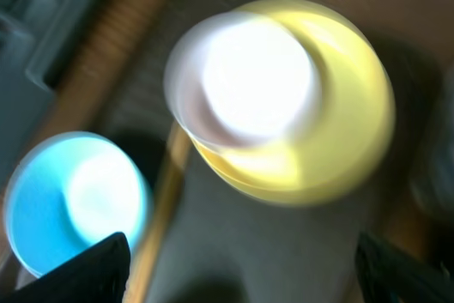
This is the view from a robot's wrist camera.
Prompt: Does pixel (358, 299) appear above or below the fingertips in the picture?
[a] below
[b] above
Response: [a]

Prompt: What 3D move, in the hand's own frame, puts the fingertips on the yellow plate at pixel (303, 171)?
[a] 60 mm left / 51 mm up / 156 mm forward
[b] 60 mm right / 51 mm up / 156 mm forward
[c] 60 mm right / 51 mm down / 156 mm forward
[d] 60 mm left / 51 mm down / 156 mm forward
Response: [c]

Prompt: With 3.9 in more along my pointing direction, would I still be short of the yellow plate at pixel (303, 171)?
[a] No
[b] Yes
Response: [b]

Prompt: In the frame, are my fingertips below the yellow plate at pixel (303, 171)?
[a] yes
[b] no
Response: [a]

